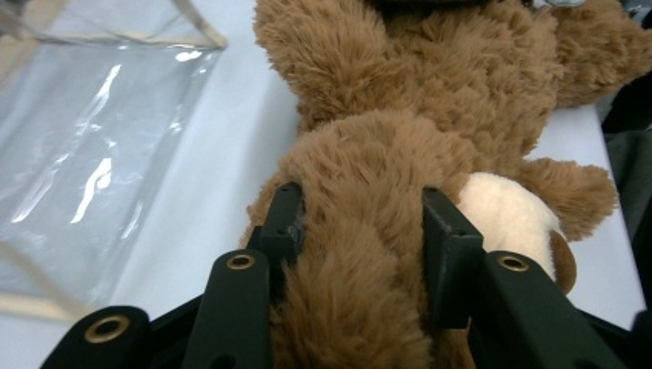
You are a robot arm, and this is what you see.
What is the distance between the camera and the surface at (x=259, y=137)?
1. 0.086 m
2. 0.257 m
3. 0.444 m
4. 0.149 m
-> 2
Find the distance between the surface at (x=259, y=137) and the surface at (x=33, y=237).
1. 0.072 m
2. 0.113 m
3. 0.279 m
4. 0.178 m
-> 4
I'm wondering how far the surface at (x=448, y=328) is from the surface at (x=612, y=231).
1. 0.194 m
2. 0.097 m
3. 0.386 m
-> 1
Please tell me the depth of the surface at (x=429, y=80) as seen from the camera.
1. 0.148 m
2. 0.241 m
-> 1
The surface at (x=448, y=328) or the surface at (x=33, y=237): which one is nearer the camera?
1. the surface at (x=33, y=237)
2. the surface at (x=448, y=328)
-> 2
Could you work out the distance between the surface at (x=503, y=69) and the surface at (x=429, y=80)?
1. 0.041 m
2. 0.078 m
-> 1
